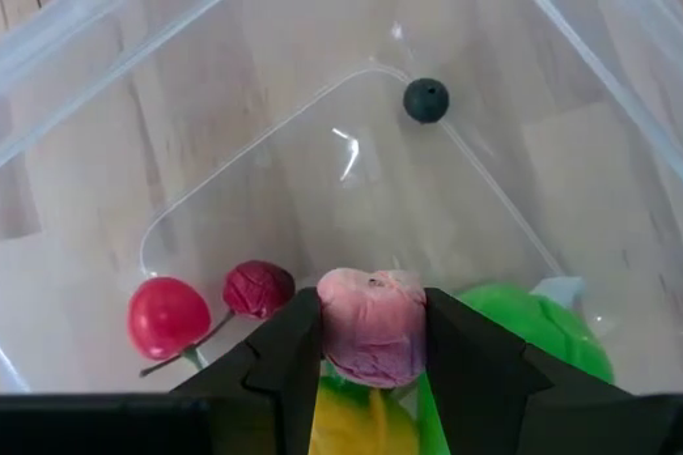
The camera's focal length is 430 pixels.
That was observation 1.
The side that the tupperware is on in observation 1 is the left.
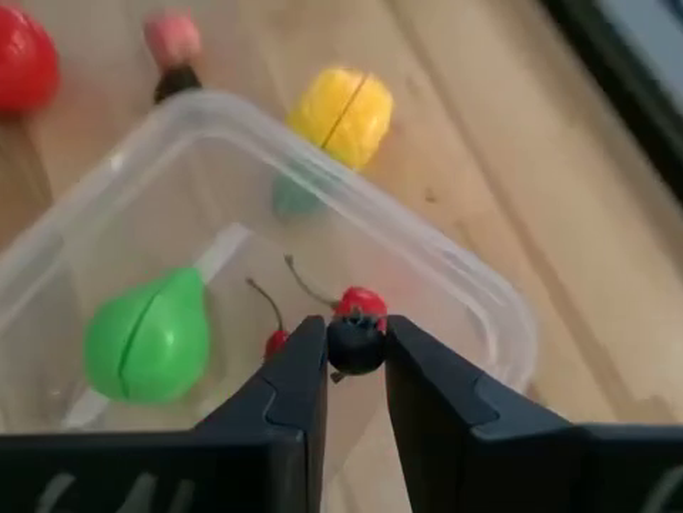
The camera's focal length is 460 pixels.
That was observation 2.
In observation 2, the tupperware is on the right.
